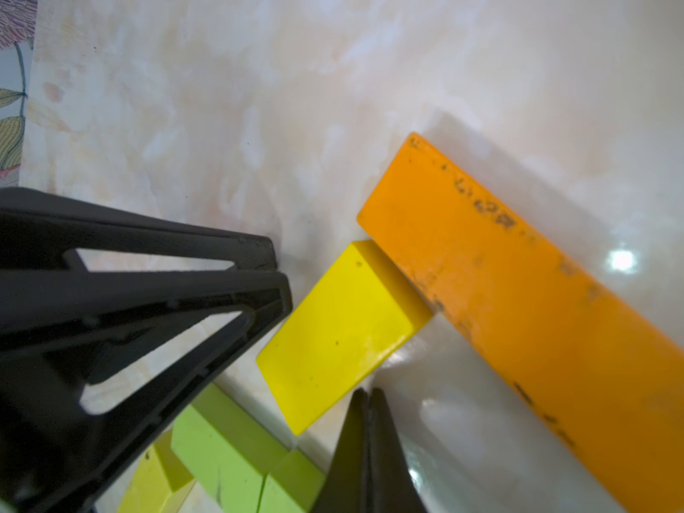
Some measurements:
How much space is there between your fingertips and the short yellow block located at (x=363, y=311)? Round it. 0.04 m.
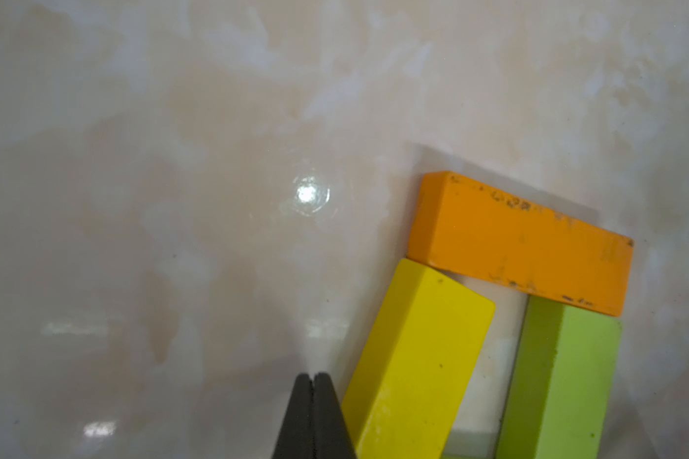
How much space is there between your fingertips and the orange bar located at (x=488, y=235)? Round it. 0.07 m.
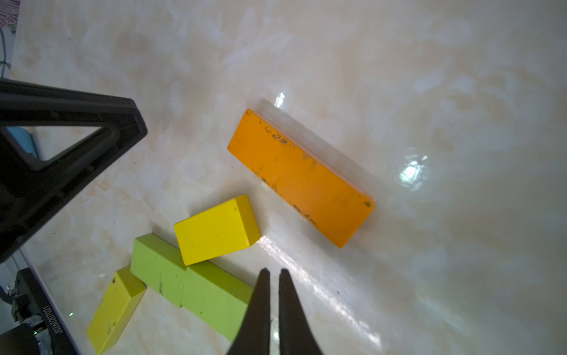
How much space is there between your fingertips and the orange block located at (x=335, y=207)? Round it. 0.05 m.
